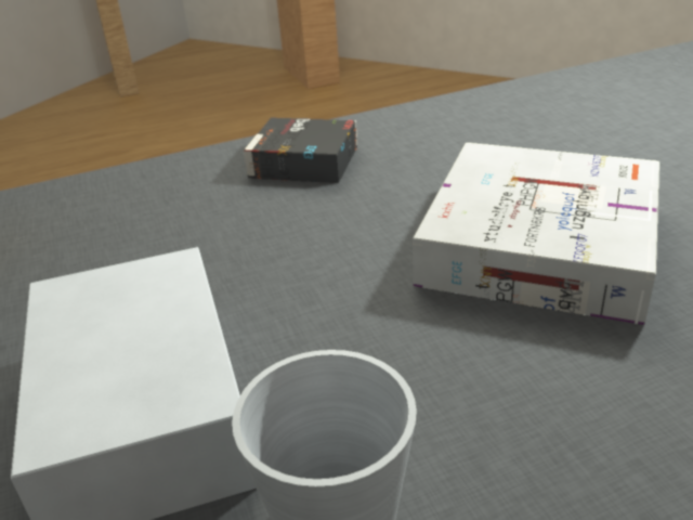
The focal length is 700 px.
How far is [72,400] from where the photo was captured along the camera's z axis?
33.4 cm

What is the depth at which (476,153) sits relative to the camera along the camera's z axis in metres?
0.560

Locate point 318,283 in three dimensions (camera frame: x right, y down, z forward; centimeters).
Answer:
(-1.9, 1.6, 49.2)

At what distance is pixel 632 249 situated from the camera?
43.4 cm

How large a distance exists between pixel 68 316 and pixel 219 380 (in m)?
0.109

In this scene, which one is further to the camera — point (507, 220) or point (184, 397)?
point (507, 220)

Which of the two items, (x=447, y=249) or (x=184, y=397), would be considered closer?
(x=184, y=397)

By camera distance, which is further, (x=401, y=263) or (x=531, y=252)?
(x=401, y=263)

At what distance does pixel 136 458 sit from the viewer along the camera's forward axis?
31.4 cm

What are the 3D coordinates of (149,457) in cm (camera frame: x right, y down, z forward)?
(-8.8, 8.9, 31.6)

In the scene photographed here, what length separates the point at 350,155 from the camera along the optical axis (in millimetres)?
649

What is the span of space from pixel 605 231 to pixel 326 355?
0.233 meters

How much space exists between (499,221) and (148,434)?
10.57 inches

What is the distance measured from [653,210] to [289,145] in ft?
0.999

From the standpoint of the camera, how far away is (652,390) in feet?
1.273

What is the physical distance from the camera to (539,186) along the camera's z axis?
0.508 meters

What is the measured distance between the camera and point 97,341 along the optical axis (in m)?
0.369
